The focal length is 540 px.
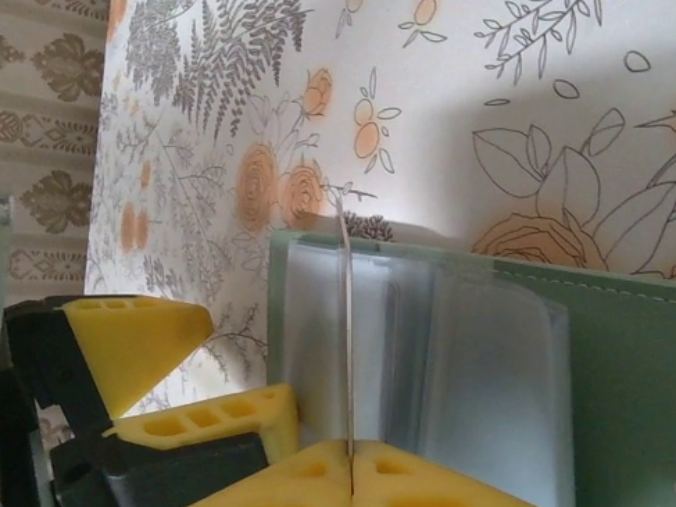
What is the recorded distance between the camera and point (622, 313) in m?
0.10

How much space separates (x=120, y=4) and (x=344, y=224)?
41.0 centimetres

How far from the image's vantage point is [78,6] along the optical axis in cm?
56.1

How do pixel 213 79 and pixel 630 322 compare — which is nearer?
pixel 630 322

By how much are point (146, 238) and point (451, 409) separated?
302mm

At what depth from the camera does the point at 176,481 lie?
5.13 inches

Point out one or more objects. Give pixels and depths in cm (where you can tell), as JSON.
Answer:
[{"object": "clear pockets", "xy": [478, 372]}, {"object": "credit card", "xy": [346, 331]}, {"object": "green card holder", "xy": [673, 400], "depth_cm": 9.2}]

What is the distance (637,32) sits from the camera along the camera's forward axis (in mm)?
107

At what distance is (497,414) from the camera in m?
0.11

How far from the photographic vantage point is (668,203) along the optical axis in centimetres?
10.1

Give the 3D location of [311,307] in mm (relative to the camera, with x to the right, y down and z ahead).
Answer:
(-8, 16, 163)

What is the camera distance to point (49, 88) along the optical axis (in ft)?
1.84

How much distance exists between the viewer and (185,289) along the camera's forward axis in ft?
1.02

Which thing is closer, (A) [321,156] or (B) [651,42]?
(B) [651,42]

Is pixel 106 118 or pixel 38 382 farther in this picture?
pixel 106 118

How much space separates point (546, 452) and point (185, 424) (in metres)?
0.09

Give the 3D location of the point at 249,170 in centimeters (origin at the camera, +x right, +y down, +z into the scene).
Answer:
(-4.0, -3.8, 24.9)

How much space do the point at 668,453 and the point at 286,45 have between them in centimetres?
19.7
